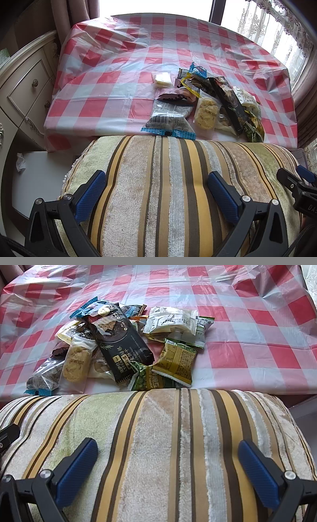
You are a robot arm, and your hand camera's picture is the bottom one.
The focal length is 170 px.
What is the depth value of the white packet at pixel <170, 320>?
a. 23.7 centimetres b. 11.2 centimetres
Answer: a.
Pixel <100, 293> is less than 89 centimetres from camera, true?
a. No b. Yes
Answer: b.
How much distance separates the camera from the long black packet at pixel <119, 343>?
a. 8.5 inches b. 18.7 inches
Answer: a.
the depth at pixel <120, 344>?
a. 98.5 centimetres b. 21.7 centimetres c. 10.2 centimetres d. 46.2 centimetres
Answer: b.
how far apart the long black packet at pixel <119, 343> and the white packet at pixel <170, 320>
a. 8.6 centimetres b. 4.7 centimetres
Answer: a.
